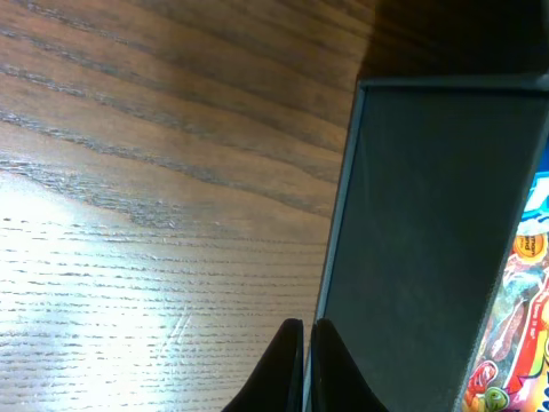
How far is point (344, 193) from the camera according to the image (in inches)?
6.13

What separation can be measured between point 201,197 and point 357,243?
62 millimetres

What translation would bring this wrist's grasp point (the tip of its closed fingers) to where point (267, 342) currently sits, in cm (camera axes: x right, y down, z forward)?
(-1.0, 2.9, 7.5)

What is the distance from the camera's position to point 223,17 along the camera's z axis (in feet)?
0.402

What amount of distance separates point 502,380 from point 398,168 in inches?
4.72

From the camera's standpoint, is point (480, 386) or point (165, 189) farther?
point (480, 386)

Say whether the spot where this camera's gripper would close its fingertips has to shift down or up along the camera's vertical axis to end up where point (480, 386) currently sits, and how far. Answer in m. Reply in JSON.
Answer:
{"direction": "down", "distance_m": 0.050}

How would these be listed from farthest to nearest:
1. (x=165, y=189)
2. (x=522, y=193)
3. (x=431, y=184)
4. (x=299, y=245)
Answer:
(x=299, y=245) > (x=165, y=189) > (x=431, y=184) > (x=522, y=193)

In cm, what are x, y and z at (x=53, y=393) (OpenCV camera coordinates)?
(-8.4, 7.1, 14.7)

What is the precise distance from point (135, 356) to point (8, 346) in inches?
1.66

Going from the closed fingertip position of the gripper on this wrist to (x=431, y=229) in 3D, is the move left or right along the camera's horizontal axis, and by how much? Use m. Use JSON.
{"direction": "right", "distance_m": 0.040}

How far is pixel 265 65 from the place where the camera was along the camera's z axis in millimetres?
131

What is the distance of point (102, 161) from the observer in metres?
0.126

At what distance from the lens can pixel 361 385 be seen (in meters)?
0.060

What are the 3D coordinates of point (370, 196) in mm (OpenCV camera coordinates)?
(36, -4, 139)

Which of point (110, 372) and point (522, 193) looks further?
point (110, 372)

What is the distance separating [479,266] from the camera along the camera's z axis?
3.66 inches

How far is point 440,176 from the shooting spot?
107 mm

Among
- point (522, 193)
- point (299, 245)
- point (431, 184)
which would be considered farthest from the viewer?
point (299, 245)

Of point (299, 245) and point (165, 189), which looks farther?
point (299, 245)

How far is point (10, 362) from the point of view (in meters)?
0.139

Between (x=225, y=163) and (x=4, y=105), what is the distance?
0.220 ft

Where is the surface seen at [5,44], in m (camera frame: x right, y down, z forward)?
(-0.075, -0.045, 0.110)

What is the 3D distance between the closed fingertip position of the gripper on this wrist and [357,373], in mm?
32

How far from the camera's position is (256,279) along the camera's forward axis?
0.517 ft

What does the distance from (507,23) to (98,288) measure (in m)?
0.196

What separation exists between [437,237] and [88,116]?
113 millimetres
